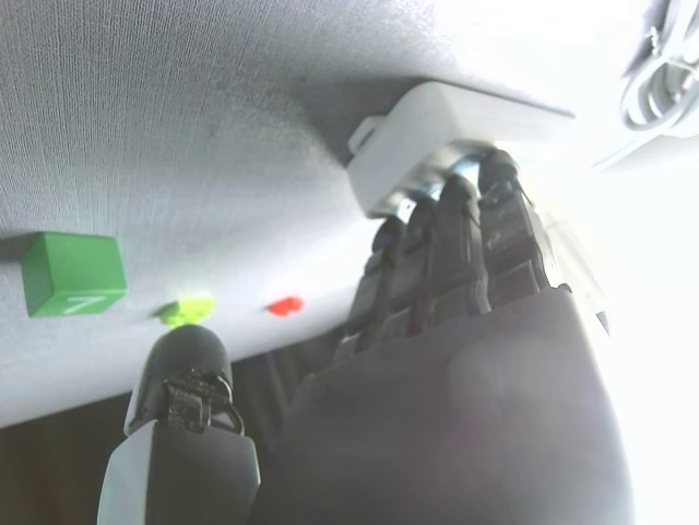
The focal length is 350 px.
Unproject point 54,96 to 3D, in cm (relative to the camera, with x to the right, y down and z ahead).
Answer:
(-9.0, -5.0, 9.9)

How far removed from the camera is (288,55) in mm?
120

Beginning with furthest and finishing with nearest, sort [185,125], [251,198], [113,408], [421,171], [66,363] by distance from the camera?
[113,408] > [66,363] > [251,198] > [421,171] > [185,125]

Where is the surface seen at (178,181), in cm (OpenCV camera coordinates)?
(-8.4, -4.0, 15.5)

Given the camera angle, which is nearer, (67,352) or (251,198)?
(251,198)

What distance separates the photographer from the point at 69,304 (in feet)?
0.498

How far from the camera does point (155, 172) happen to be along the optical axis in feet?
0.473

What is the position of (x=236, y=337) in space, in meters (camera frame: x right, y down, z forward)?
(-0.193, 0.094, 0.513)

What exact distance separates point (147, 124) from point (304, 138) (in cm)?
6.4

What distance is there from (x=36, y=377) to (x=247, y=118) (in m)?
0.341

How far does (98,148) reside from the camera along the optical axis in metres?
0.121

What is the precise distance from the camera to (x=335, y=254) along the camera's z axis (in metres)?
0.347

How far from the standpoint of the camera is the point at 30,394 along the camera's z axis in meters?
0.347

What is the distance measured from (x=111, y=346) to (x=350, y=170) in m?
0.282

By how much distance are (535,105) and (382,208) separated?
141mm

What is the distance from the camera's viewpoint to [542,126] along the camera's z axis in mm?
207

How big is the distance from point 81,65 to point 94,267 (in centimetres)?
9.4

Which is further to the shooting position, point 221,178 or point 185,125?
point 221,178

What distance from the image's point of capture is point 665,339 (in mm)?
539

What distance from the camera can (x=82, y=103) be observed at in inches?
4.11

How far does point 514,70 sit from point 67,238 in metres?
0.230

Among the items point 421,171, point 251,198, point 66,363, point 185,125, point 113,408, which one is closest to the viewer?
point 185,125
